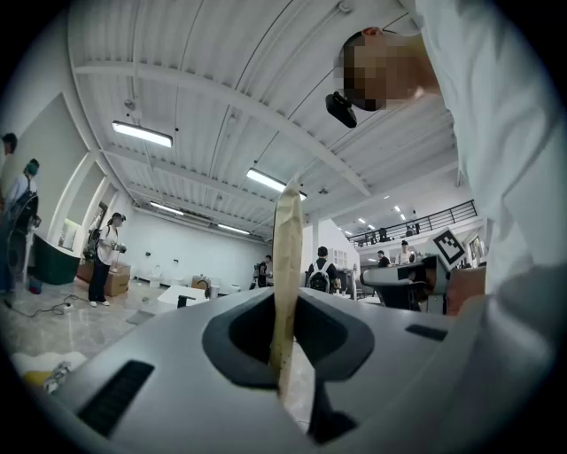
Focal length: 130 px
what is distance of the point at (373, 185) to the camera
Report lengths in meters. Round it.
Roughly 2.4 m.

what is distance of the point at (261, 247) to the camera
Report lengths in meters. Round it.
Roughly 5.4 m.

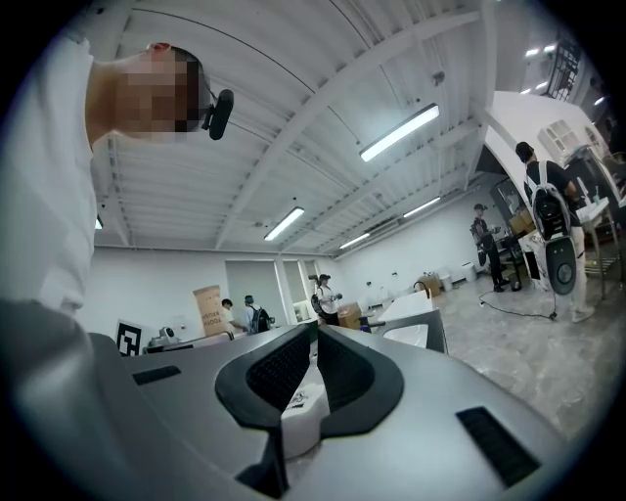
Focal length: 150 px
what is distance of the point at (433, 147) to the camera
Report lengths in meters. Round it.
Roughly 1.8 m.

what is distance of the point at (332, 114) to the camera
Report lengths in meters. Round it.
Roughly 1.3 m.

